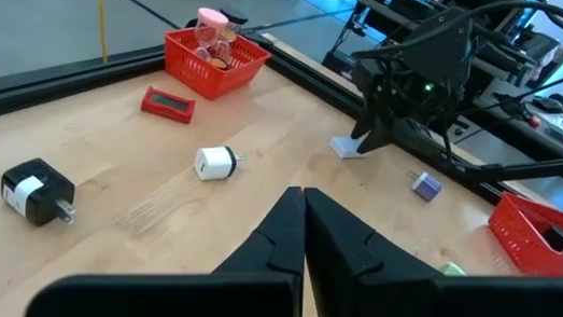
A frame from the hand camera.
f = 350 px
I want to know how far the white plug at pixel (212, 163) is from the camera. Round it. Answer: The depth is 36 centimeters.
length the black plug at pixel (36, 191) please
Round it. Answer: Roughly 6 centimeters.
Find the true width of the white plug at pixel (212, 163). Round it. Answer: roughly 4 centimeters
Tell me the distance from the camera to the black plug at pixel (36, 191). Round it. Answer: Depth: 25 centimeters.
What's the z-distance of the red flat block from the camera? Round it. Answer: About 44 centimeters from the camera.
